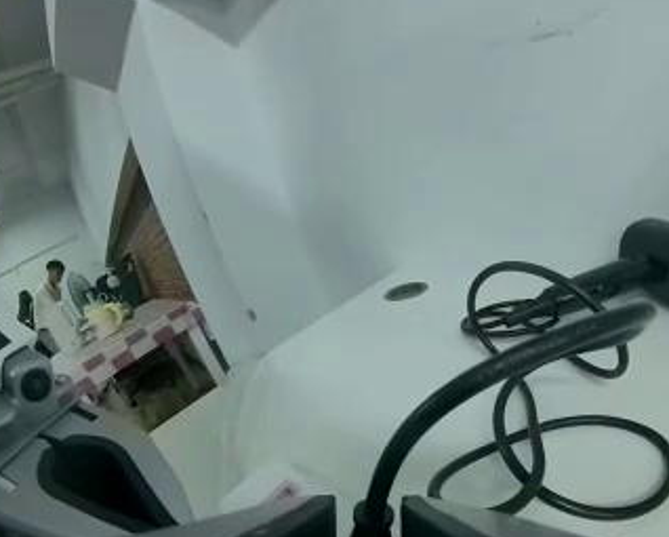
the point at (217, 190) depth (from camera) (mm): 684
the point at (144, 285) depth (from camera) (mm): 2922
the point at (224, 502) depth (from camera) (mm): 147
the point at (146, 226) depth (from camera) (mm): 2119
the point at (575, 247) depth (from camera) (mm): 343
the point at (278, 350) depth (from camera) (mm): 425
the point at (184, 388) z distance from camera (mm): 2483
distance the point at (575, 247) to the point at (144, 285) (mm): 3358
